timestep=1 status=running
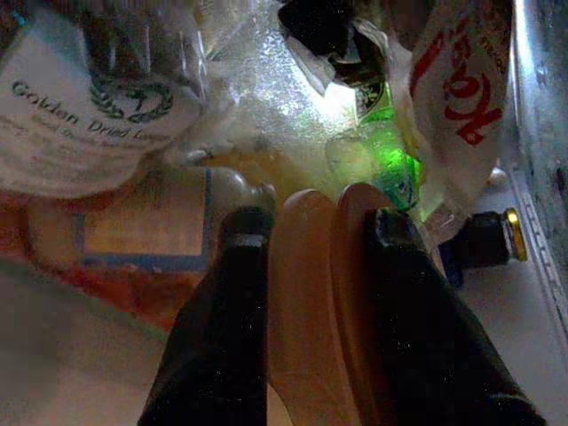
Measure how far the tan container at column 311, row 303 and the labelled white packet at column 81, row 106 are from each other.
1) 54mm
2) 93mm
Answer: 2
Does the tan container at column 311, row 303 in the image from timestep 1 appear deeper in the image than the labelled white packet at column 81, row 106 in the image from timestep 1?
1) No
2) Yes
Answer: 1
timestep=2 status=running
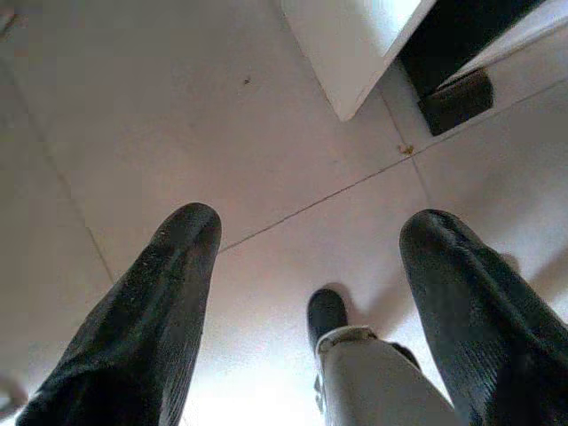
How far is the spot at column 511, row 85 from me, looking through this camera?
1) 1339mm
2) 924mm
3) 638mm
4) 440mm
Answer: 3
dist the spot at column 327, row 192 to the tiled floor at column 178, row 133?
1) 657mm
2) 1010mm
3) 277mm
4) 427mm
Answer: 3
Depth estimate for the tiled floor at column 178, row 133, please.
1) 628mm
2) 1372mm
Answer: 1
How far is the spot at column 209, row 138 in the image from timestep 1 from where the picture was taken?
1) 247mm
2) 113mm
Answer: 1
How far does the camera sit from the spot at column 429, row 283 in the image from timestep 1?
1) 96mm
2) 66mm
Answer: 2
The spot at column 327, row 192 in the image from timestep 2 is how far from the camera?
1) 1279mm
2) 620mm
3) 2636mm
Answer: 2
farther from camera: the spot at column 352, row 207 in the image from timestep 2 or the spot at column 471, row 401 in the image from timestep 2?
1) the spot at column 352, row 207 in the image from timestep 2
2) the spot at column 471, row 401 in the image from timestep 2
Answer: 1
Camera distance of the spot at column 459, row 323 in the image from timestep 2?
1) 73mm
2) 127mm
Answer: 1
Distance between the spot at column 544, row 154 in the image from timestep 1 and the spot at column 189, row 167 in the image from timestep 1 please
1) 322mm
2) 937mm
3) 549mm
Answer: 1
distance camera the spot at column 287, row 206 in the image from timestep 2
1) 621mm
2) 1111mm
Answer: 1
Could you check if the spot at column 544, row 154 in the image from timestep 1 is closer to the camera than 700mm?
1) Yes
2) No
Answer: 1
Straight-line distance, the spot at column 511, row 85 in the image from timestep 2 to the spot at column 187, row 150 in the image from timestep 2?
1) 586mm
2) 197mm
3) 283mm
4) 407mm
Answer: 1
